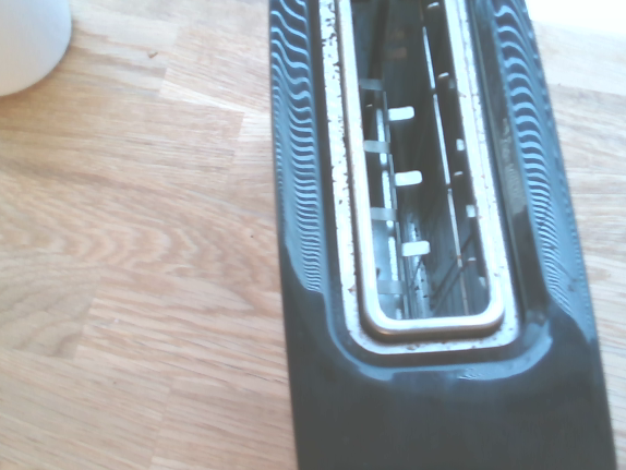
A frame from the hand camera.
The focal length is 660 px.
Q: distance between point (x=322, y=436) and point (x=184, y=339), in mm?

170

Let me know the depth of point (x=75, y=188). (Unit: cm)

33.5

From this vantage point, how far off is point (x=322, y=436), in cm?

15.1

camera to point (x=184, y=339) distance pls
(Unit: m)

0.309

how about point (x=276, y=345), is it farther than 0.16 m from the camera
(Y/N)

Y

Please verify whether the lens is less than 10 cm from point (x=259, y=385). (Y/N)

N

